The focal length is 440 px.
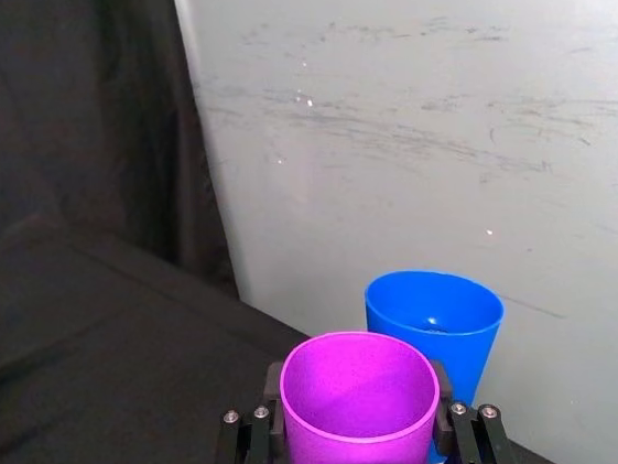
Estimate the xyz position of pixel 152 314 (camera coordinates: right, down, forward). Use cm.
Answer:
(-18.2, 9.7, 51.1)

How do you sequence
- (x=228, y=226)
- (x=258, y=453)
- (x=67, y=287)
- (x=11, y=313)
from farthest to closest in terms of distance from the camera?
(x=228, y=226) > (x=67, y=287) > (x=11, y=313) > (x=258, y=453)

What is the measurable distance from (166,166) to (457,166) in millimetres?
572

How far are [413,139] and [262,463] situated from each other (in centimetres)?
53.6

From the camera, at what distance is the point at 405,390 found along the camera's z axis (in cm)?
15.8

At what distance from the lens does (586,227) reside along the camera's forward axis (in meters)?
0.479

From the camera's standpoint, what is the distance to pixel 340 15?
1.999 ft

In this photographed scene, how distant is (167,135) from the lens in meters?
0.857

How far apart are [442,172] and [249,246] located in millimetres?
527

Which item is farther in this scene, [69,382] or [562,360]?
[562,360]

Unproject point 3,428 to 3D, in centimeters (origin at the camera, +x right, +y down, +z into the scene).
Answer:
(-25.8, 16.6, 37.2)

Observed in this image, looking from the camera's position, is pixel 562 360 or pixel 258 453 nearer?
pixel 258 453

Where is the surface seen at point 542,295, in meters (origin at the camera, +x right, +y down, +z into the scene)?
(0.301, 0.082, 0.544)

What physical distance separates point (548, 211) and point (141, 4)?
72.8 centimetres

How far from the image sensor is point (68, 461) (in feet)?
1.112

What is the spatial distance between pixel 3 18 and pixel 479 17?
0.659 meters

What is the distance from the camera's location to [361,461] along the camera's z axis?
11.9cm

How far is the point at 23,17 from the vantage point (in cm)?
65.7

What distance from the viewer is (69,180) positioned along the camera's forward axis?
0.761 m

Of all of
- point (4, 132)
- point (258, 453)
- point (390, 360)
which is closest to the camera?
point (258, 453)

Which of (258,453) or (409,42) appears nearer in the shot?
(258,453)

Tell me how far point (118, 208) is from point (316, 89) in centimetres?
43.6

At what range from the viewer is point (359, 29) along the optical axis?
59.6 cm
